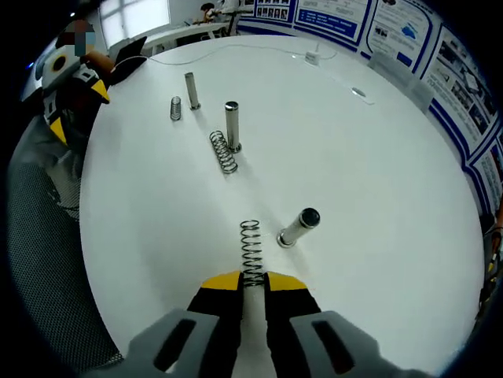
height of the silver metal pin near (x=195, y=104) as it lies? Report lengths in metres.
0.058 m
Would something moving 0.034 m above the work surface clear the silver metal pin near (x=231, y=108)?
no
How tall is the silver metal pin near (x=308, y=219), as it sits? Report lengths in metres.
0.059 m
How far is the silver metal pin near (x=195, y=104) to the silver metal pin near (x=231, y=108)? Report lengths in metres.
0.119 m
